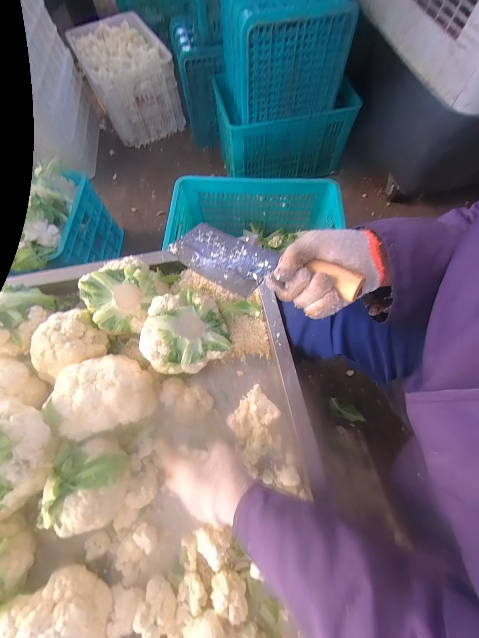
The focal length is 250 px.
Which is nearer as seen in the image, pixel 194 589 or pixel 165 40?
pixel 194 589

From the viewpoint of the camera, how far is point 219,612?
0.369 m

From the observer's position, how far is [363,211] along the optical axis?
115.3 cm

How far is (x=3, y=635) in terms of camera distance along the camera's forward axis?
323 millimetres

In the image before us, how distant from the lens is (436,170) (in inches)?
36.04

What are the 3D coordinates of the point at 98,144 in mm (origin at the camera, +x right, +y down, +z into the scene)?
(-632, -783, 1136)

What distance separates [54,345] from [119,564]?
0.382 meters

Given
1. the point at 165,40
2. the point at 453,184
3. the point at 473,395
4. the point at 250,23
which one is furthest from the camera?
the point at 165,40

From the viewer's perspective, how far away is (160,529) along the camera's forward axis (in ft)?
1.441

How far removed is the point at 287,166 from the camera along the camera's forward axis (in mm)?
1073

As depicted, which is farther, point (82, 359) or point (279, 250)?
point (279, 250)

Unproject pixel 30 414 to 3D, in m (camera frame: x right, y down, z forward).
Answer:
(-0.307, 0.142, 0.374)

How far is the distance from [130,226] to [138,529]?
3.328 ft

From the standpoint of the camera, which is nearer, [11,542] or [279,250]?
[11,542]

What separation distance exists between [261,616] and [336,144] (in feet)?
4.854

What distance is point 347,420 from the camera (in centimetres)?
76.2

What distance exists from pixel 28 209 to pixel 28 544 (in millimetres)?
732

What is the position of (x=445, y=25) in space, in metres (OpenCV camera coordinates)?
(0.580, -0.826, 0.685)

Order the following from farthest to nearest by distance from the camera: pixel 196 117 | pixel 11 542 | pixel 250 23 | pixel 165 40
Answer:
pixel 165 40
pixel 196 117
pixel 250 23
pixel 11 542

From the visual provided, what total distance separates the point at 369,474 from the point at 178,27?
5.491 feet

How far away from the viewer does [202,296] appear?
491 millimetres

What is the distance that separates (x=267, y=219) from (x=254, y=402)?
71.5 centimetres

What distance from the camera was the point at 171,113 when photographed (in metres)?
1.136
